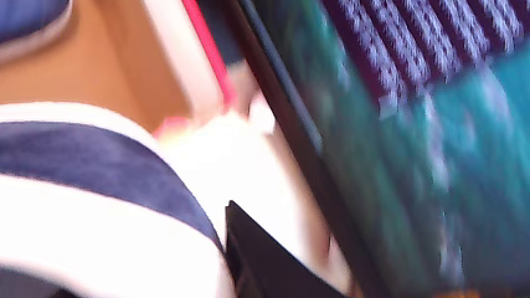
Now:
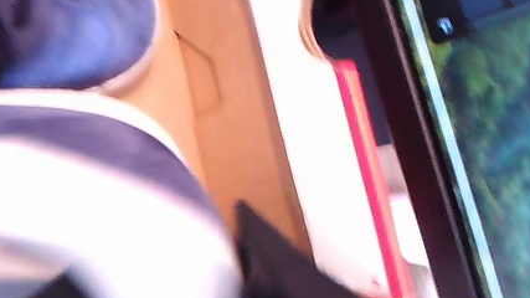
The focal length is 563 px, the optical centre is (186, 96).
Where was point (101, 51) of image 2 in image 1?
[35, 7]
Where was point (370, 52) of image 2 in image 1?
out of view
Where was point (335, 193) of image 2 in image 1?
[197, 63]
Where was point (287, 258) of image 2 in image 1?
on the gripper
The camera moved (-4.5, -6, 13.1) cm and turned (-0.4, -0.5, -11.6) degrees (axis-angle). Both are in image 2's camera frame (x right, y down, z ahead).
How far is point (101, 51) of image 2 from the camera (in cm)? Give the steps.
Match in image 1: (35, 7)
Lens distortion: small
Corrected for the turn = (35, 7) rotated by (0.4, 0.5, 11.6) degrees = (61, -25)
Disparity in y = -25 - 51 = -76 px
Pixels from centre = -25 - 96 = -121 px
Depth = (focal length * move down - pixels from centre * move ahead) / disparity = (563 * (-6) - (-121) * 13.1) / (-76) = (-3378 - (-1585.1)) / (-76) = -1792.9 / (-76) = 23.6 cm
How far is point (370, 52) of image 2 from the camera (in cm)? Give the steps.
Match in image 1: out of view, so can't triangulate
Estimated depth: about 22.4 cm
